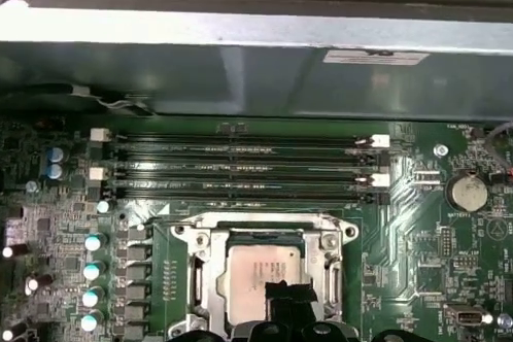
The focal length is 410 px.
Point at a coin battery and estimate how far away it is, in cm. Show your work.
Pixel: (468, 192)
Edge pixels: (446, 193), (488, 193)
Span in the image = 488 - 446 = 42 px
Real span: about 2.3 cm
Depth = focal length * real span / span in the image = 410 * 2.3 / 42 = 22.5 cm
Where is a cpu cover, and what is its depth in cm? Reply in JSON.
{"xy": [204, 271], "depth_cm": 21.6}
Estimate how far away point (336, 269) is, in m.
0.22
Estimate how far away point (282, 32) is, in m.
0.08
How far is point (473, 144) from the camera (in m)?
0.23
